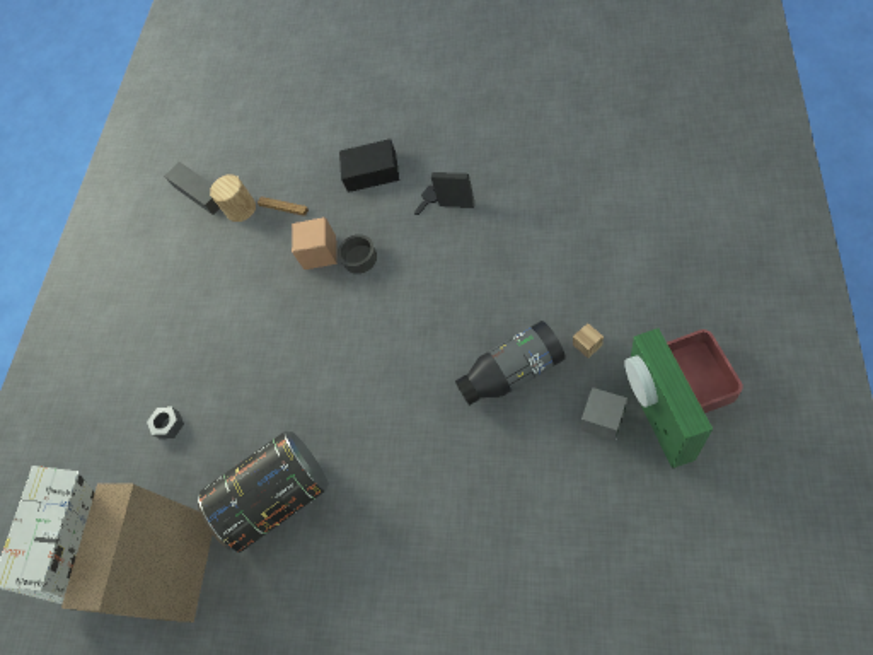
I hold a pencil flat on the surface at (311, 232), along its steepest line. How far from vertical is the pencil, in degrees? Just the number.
90
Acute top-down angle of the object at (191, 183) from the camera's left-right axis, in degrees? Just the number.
40
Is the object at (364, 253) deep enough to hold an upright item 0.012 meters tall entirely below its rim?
Yes.
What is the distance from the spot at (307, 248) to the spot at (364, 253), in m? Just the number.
0.071
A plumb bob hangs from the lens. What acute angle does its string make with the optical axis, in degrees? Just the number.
29
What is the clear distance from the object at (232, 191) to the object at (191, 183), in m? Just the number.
0.008
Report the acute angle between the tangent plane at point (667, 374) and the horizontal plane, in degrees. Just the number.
0
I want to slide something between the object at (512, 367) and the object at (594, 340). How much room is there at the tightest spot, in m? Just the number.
0.020
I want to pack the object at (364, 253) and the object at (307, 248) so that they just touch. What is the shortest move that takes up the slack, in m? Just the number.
0.007
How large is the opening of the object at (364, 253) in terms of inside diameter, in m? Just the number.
0.038
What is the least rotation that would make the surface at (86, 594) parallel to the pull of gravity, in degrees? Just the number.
90
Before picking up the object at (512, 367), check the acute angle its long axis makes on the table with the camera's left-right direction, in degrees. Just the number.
28
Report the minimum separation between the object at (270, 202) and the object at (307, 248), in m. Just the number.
0.042
